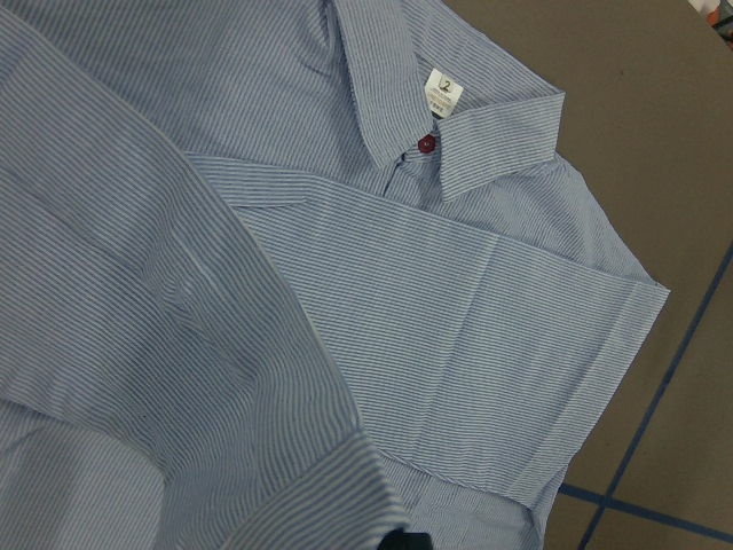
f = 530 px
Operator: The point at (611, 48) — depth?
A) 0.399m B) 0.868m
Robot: A)
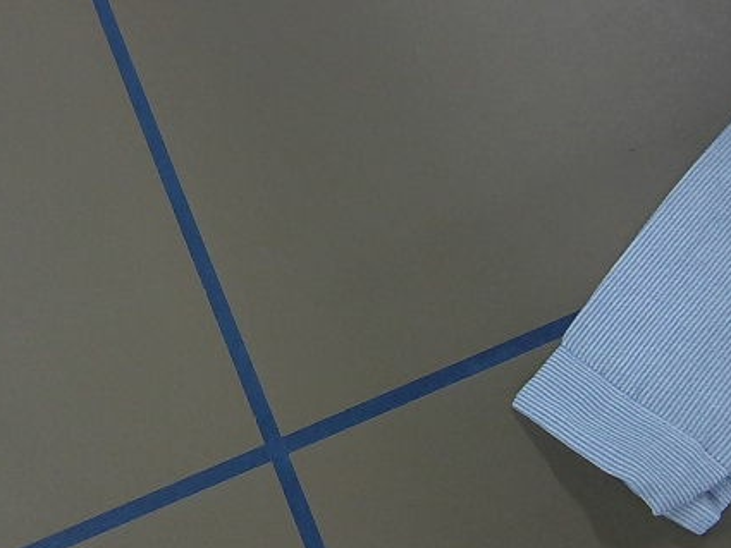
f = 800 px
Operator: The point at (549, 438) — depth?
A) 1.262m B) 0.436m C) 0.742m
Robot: B)
